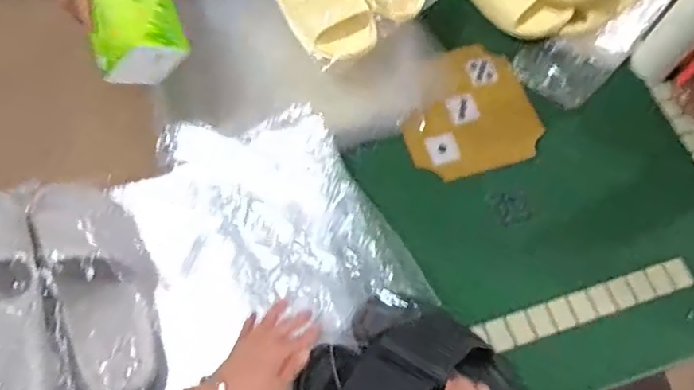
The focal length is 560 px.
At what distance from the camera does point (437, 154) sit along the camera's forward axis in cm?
82.6

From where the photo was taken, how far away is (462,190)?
2.681 ft

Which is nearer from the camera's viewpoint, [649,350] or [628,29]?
[649,350]

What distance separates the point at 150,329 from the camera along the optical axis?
0.668 m

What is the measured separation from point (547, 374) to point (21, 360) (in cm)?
61.3

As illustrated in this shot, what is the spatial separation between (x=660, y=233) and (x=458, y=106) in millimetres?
344

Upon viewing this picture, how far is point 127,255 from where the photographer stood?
0.677 m

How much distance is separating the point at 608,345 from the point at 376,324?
325 millimetres

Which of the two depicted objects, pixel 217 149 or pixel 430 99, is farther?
pixel 430 99

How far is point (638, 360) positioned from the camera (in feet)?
2.394

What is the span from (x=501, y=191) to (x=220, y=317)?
0.432 meters

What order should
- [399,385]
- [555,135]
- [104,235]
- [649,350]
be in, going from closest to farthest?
[399,385] < [104,235] < [649,350] < [555,135]

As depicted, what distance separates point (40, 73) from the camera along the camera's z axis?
1.061 metres

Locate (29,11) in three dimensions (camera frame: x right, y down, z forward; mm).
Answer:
(-572, -332, 1002)

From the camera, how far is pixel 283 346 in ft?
1.857

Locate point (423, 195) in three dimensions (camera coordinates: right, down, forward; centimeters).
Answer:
(11.1, 0.0, 81.2)

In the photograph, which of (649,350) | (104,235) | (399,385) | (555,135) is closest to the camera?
(399,385)

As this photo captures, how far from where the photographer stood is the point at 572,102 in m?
0.871

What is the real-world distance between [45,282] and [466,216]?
54.1 cm

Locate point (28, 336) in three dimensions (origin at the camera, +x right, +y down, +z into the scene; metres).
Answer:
(-0.339, 0.150, 0.599)

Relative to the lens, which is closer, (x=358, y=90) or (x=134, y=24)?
(x=134, y=24)

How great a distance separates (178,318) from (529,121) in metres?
0.588

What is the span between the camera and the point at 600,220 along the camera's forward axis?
80.1 cm
